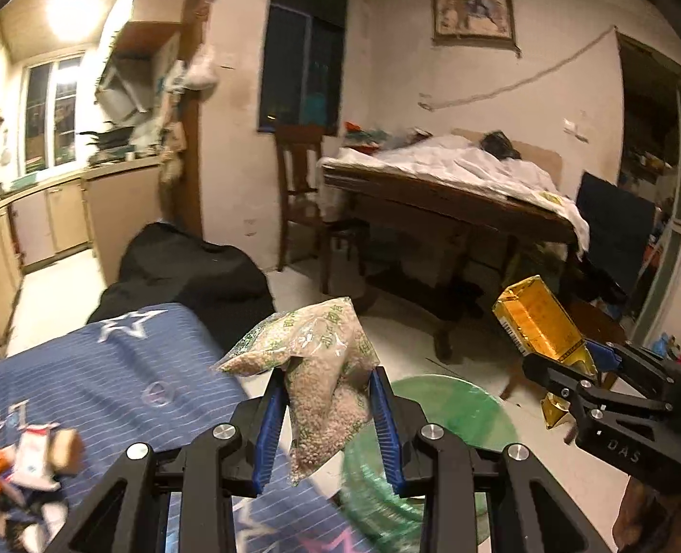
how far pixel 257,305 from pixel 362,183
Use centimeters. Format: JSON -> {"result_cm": 78}
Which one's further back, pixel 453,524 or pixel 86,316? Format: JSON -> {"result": "pixel 86,316"}
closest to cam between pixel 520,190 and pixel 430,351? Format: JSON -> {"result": "pixel 520,190"}
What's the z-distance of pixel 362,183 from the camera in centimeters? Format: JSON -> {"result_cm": 92}
